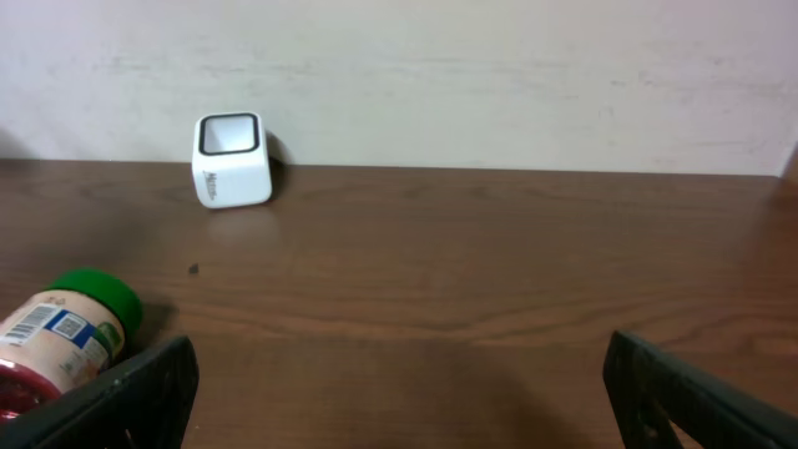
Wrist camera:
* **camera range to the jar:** 24 cm
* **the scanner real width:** 9 cm
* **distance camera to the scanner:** 48 cm
